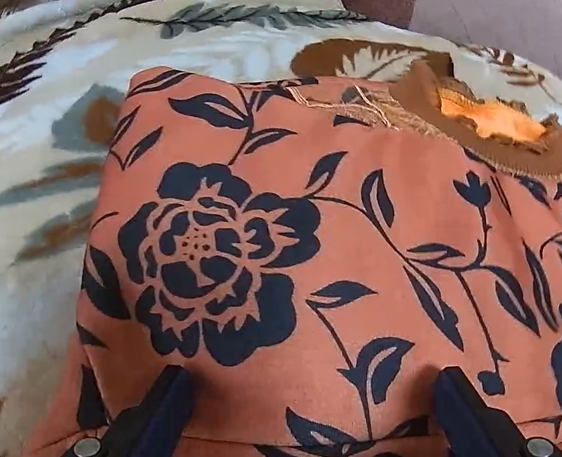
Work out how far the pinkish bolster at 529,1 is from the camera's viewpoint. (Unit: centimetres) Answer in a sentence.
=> The depth is 33.6 cm.
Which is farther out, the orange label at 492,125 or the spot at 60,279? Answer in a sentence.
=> My answer is the orange label at 492,125.
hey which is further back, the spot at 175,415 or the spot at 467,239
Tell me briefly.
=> the spot at 467,239
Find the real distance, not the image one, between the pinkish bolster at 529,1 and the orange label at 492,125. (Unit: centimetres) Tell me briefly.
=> Approximately 28.4 cm.
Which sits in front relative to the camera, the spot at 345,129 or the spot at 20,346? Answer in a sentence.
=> The spot at 20,346 is closer to the camera.
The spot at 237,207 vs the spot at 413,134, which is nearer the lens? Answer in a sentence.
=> The spot at 237,207 is in front.
